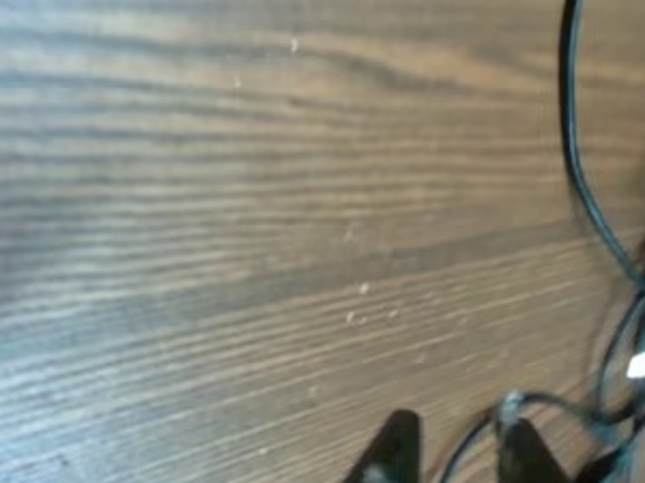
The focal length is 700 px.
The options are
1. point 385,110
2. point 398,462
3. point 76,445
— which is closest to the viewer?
point 398,462

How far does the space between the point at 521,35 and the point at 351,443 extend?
16.4 centimetres

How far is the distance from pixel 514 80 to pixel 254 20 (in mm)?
111

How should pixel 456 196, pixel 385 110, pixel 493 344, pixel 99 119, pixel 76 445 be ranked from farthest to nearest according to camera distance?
pixel 493 344, pixel 456 196, pixel 385 110, pixel 76 445, pixel 99 119

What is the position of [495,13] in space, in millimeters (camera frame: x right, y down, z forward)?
(61, -81, 236)

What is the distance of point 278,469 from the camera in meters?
0.247

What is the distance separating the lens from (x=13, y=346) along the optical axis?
18.3 centimetres

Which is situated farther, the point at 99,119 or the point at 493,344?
the point at 493,344

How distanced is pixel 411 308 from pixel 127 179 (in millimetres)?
118

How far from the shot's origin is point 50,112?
16.9cm

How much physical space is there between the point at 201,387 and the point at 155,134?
3.05 inches

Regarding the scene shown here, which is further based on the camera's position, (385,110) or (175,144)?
(385,110)

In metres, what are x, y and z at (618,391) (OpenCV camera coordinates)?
(0.171, 0.089, 0.386)

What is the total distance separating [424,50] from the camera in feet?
0.735

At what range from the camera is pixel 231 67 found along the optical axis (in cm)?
18.9

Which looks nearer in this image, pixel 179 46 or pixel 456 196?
pixel 179 46

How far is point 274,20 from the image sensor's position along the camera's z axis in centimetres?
19.1

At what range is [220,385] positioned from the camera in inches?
8.72

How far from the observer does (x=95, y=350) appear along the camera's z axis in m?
0.195

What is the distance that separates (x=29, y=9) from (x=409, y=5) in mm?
106

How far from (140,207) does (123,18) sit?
4.6 cm

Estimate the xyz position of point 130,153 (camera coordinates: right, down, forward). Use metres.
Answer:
(-0.046, -0.022, 0.183)

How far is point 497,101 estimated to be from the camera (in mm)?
252
